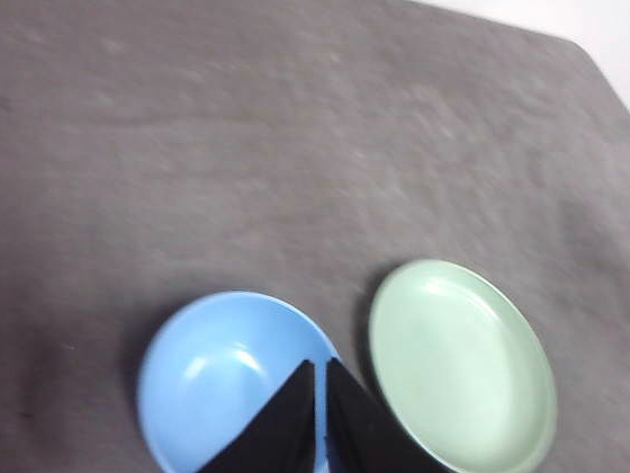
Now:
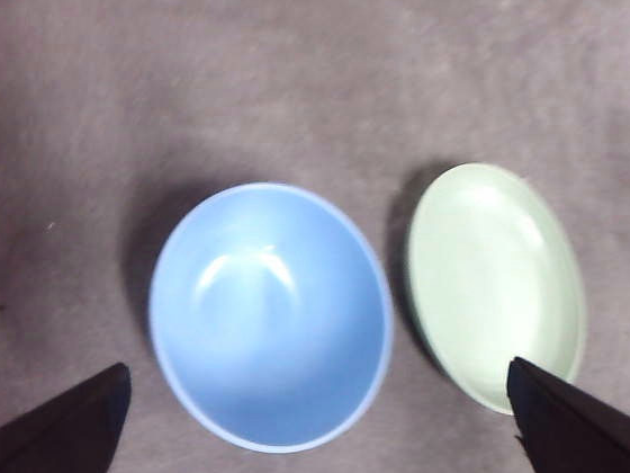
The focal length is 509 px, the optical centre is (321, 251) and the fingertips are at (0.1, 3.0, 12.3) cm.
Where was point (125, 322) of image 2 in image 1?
[127, 420]
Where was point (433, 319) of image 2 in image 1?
[398, 397]
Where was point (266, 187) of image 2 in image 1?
[237, 295]
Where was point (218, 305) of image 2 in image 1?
[201, 397]
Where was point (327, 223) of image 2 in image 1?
[292, 321]
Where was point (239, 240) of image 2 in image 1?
[217, 342]
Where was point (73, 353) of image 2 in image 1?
[85, 448]
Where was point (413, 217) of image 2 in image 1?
[372, 310]
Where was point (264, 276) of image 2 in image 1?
[241, 371]
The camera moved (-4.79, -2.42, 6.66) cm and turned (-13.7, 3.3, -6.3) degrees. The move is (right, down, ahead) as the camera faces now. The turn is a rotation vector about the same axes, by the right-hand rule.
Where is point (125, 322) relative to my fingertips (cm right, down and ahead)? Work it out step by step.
In image 1: (127, 420)
Lens distortion: small
Without the rotation = (127, 420) rotated by (13.7, -3.3, 6.3) degrees = (91, 272)
Shift in y = 272 − 322 = -50 px
Pixels from centre = 272 − 251 = 21 px
Depth = (focal length × move down − pixels from centre × move ahead) ÷ shift = (509 × (-2.42) − 21 × 6.66) ÷ (-50) = (-1231.78 − 139.86) ÷ (-50) = -1371.64 ÷ (-50) = 27.4 cm
Right of the camera = (x − centre x) × depth ÷ focal length = (125 − 321) × 27.4 ÷ 509 = -10.6 cm
Down from the camera = (y − centre y) × depth ÷ focal length = (322 − 251) × 27.4 ÷ 509 = 3.8 cm
From the fingertips = (right, down, depth) − fingertips = (-10.6, 3.8, 27.4) − (0.1, 3.0, 12.3) = (-10.7, 0.8, 15.1) cm
Is that point where the fingertips would close? no
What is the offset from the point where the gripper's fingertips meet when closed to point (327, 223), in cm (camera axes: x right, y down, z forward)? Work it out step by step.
In image 1: (292, 321)
Lens distortion: small
Without the rotation = (292, 321) rotated by (13.7, -3.3, 6.3) degrees = (262, 194)
Shift in x = 262 − 327 = -65 px
Pixels from centre = 262 − 321 = -59 px
Depth = (focal length × move right − pixels from centre × move ahead) ÷ shift = (509 × (-4.79) − (-59) × 6.66) ÷ (-65) = (-2438.11 − (-392.94)) ÷ (-65) = -2045.17 ÷ (-65) = 31.5 cm
Right of the camera = (x − centre x) × depth ÷ focal length = (327 − 321) × 31.5 ÷ 509 = 0.4 cm
Down from the camera = (y − centre y) × depth ÷ focal length = (223 − 251) × 31.5 ÷ 509 = -1.7 cm
From the fingertips = (right, down, depth) − fingertips = (0.4, -1.7, 31.5) − (0.1, 3.0, 12.3) = (0.3, -4.7, 19.2) cm
Is that point where the fingertips would close? no
